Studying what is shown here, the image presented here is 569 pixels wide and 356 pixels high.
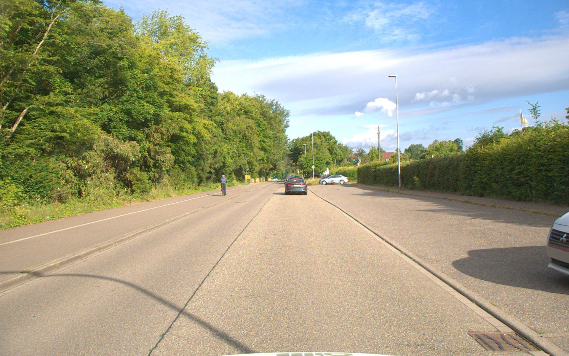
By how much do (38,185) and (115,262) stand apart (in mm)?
11755

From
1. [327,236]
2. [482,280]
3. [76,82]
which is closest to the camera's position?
[482,280]

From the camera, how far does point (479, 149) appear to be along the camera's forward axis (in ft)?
76.4

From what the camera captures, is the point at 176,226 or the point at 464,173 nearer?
the point at 176,226

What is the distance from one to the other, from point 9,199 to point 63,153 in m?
7.77

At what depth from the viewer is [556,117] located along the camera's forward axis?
18619mm

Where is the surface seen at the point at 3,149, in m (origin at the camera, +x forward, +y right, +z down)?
(18.97, -11.33, -0.97)

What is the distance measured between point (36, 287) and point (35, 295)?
0.65 meters

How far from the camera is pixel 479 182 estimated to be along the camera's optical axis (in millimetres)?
22825

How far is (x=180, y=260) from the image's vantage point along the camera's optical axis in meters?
8.94

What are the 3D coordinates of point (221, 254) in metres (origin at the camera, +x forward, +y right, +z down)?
(9.21, -1.30, 1.46)

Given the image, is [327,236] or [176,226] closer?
[327,236]

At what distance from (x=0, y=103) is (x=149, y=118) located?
1210 centimetres

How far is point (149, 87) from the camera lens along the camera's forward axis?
3125 cm

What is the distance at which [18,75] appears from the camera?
767 inches

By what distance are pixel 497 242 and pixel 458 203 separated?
10.8m

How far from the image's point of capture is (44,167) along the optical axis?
1999 centimetres

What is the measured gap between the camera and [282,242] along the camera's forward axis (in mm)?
10831

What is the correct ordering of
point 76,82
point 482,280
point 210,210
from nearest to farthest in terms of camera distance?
1. point 482,280
2. point 210,210
3. point 76,82

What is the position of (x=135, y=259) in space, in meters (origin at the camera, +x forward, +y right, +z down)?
(9.26, -2.98, 1.56)

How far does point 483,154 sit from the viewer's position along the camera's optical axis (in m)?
22.7

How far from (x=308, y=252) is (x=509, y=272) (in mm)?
3757

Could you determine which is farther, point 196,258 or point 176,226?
point 176,226
